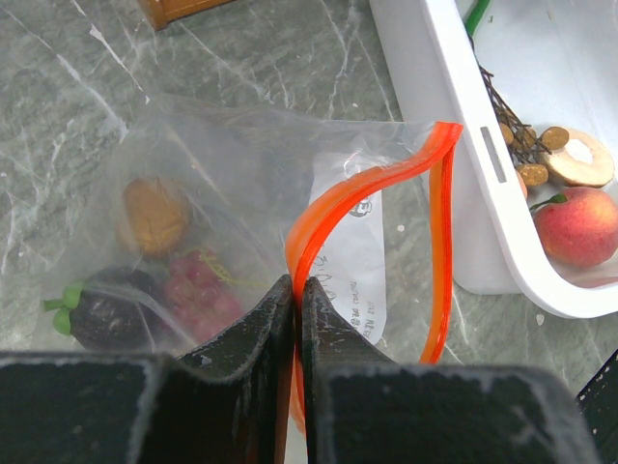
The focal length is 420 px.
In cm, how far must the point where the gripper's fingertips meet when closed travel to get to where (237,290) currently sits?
19.9

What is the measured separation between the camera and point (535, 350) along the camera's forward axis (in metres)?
0.381

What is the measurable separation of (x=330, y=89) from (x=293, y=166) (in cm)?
9.4

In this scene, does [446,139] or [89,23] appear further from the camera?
[89,23]

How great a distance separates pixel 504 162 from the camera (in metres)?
0.253

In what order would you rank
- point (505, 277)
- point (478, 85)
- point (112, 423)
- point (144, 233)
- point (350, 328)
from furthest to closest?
point (144, 233)
point (505, 277)
point (478, 85)
point (350, 328)
point (112, 423)

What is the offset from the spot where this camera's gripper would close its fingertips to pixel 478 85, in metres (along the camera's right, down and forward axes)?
(0.112, -0.112, 0.115)

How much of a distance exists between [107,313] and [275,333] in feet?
0.895

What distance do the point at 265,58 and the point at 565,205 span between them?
1.016 feet

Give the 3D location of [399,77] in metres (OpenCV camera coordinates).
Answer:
(0.087, -0.147, 0.398)

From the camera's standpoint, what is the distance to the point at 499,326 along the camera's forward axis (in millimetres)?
382

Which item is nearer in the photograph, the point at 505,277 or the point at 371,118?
the point at 505,277

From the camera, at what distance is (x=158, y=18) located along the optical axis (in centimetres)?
37.8

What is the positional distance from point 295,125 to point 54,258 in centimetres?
23.4

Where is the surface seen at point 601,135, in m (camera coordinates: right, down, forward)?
(0.324, -0.107, 0.453)

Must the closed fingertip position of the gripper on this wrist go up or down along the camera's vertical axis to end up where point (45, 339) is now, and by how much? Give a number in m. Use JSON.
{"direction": "down", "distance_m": 0.064}

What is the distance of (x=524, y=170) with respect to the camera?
1.225 feet

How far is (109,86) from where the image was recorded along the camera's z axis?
0.376 meters

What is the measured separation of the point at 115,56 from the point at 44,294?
21.9 cm

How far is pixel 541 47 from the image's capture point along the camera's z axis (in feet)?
1.540

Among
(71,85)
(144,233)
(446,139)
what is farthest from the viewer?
(71,85)

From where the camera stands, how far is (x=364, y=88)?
0.420 meters

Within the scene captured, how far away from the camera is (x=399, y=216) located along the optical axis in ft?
1.285

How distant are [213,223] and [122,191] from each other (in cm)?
8.2

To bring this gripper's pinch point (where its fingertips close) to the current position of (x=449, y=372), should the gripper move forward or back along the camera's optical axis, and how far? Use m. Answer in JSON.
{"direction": "back", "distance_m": 0.115}

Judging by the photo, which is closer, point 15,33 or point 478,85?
point 478,85

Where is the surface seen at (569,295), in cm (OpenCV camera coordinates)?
(15.2, 3.7, 23.8)
